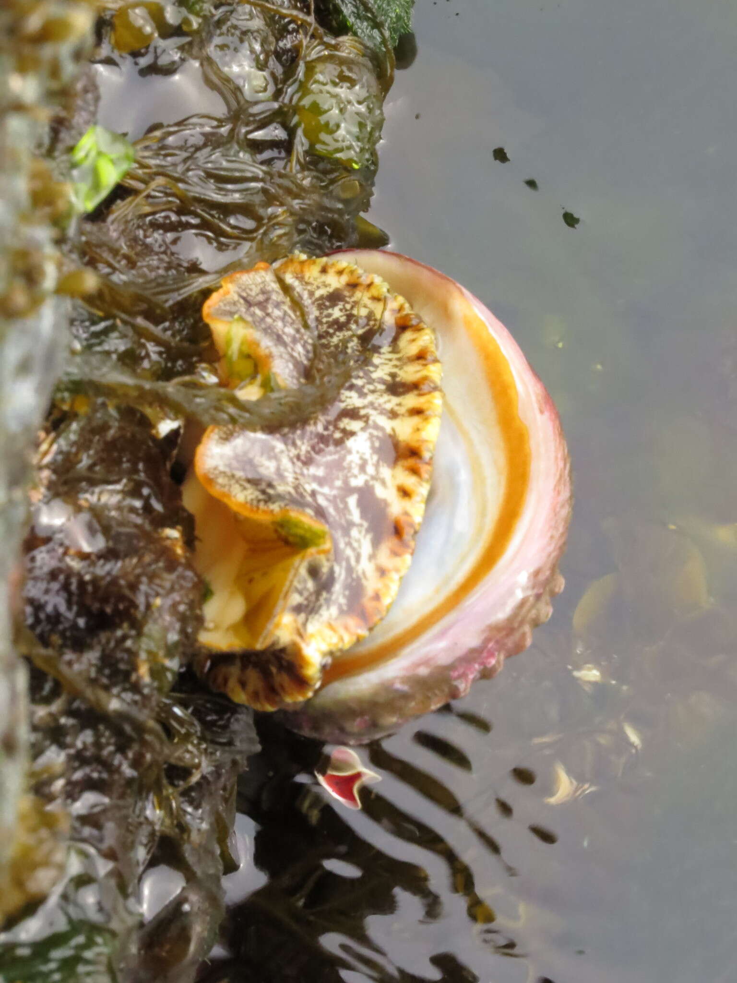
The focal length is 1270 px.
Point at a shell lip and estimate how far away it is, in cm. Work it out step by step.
Position in the image: (499, 592)
Opposite edges: (393, 729), (539, 379)
Span in pixels = √((539 - 393)² + (729 - 379)²) = 379 px
Actual span ≈ 5.4 cm
Distance = focal length × actual span / span in pixels = 1270 × 5.4 / 379 = 18.1 cm
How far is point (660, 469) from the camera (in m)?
0.211
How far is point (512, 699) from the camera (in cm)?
20.3
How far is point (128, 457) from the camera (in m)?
0.160
